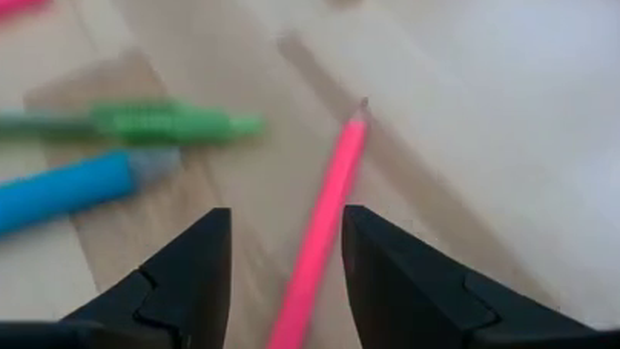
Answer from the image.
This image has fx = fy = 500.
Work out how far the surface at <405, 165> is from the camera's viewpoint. 16.3 cm
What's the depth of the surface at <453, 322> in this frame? 6.4 cm
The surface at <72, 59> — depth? 17.9 cm
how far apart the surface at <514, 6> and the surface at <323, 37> 7.6 cm
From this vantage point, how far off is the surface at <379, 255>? 8.6 cm
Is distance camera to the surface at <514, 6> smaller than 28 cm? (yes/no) yes
